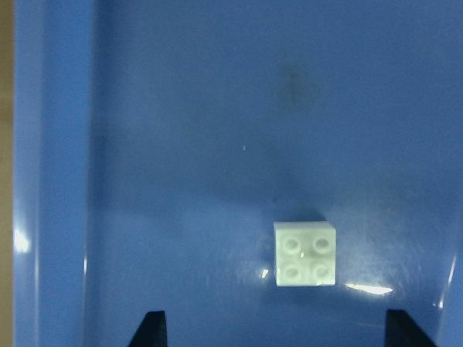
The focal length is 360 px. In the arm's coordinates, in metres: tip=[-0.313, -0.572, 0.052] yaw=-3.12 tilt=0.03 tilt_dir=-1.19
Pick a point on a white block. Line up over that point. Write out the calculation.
White block: at (304, 243)
Spot straight below the gripper: (271, 271)
Error right in the picture ≈ 0.017 m
Error up in the picture ≈ 0.022 m
Picture right, in the arm's axes = (cos(yaw), sin(yaw)) = (cos(-3.12), sin(-3.12)) = (-1.000, -0.022)
Picture up, in the arm's axes = (-sin(yaw), cos(yaw)) = (0.022, -1.000)
Move = error right × picture right + error up × picture up = 0.017 × (-1.000, -0.022) + 0.022 × (0.022, -1.000) = (-0.017, -0.022) m
Target = tip + move = (-0.313, -0.572) + (-0.017, -0.022) = (-0.330, -0.594) m
Distance to move = √((-0.017)² + (-0.022)²) = 0.028 m
Lined up to begin with (within 0.02 m)? 0.028 ≥ 0.02, so no
